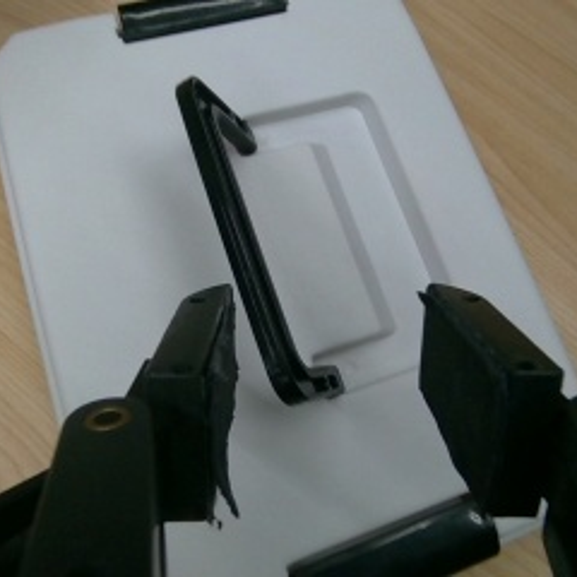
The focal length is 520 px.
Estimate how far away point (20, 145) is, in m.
0.188
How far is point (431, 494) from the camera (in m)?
0.169
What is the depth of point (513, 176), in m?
0.237
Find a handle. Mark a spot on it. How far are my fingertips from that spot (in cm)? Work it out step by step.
Where the fingertips would meet: at (328, 328), depth ≈ 11.2 cm
Handle: at (248, 253), depth ≈ 14.6 cm
Ahead = object depth − fingertip depth = 14.6 − 11.2 = 3.4 cm
Right of the fingertips ≈ -1.9 cm
Down from the fingertips ≈ -1.8 cm
Distance = √(ahead² + right² + down²) = √(3.4² + (-1.9)² + (-1.8)²) = 4.3 cm
